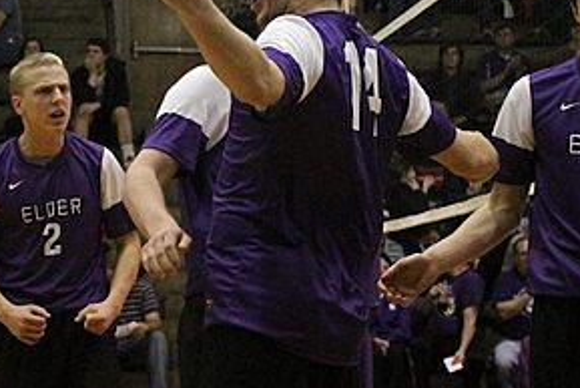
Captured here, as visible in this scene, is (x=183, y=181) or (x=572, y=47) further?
(x=572, y=47)

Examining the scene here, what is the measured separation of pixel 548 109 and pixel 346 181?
1061 millimetres

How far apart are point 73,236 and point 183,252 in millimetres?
2662

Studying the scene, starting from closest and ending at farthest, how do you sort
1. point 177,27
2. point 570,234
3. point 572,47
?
point 570,234 < point 572,47 < point 177,27

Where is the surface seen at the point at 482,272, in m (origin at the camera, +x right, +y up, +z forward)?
(1.71, -0.70, 16.35)

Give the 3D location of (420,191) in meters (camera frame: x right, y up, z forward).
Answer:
(1.12, 0.02, 15.84)

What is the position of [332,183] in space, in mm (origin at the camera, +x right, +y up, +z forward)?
(100, 24, 4354)

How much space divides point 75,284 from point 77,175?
42 centimetres

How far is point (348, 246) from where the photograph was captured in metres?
4.42

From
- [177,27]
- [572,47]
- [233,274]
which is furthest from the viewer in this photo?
[177,27]

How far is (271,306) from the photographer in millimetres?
4288

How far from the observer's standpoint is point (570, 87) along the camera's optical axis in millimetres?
5230

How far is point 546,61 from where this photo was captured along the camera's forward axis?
16.2 metres

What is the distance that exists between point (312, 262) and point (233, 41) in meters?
0.69

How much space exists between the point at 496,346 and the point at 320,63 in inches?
438

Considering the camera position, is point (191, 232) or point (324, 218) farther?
point (191, 232)

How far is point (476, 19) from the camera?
1890 centimetres

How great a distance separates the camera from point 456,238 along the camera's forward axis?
200 inches

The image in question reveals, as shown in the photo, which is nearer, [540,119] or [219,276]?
[219,276]

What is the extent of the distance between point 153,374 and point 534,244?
394 inches

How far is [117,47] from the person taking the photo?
21.6 m

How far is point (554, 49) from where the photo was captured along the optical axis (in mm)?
16430

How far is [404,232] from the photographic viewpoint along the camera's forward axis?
1656 cm
